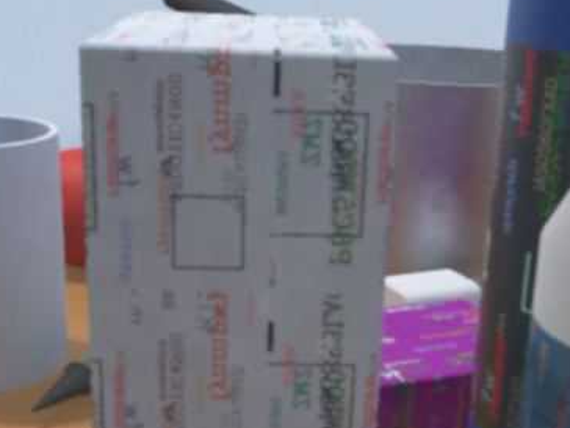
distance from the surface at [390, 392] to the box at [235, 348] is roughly 0.160 meters
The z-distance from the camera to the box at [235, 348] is 0.222 meters.
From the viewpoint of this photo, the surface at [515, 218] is 0.282 meters away.
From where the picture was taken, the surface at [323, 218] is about 0.214 meters away.
